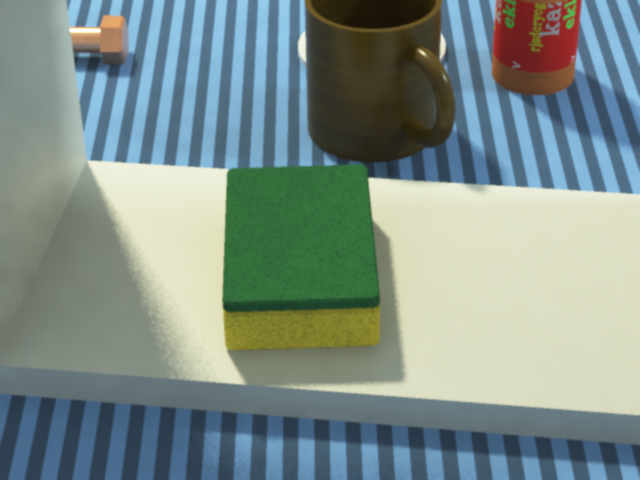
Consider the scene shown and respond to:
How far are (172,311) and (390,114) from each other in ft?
0.593

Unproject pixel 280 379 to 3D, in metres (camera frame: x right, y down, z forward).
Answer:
(-0.017, 0.060, 0.649)

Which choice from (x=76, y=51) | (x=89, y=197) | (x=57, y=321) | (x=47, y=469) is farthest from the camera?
(x=76, y=51)

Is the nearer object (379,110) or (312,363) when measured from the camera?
(312,363)

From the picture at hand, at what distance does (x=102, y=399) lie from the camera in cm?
66.3

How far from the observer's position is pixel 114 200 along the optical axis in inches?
29.86

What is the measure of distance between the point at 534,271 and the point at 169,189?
0.191 metres

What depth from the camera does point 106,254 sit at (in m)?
0.722

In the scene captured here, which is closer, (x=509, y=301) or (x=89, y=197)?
(x=509, y=301)

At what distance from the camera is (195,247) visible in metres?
0.726

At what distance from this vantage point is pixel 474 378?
0.647 meters

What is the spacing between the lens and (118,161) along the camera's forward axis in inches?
32.19

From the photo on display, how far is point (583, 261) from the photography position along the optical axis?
71.2 cm

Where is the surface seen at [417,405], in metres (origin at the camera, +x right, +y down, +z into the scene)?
(0.042, 0.071, 0.640)

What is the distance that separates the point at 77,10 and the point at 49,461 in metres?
0.405

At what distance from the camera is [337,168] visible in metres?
0.727

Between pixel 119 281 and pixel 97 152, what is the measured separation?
0.461ft

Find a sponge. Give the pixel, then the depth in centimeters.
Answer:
(299, 258), 67.0 centimeters
